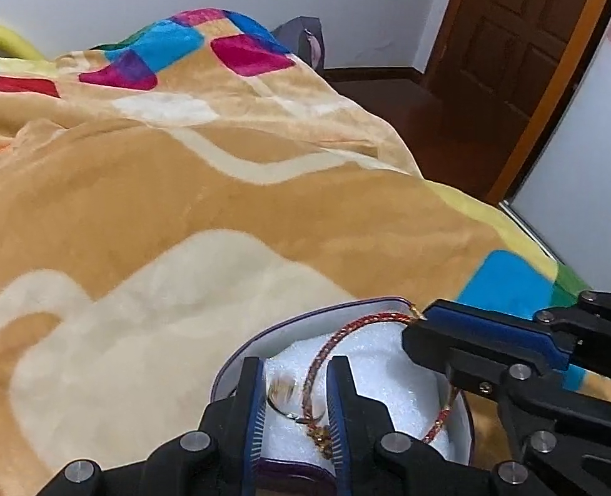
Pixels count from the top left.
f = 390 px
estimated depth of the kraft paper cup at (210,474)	Not in frame
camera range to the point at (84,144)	21 centimetres
